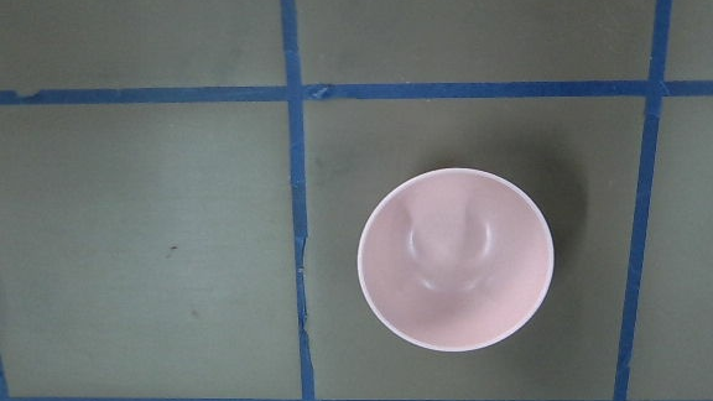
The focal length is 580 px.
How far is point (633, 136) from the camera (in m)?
0.378
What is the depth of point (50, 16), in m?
0.368
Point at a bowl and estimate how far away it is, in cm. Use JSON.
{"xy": [454, 250], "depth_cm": 39.9}
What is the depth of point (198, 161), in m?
0.391
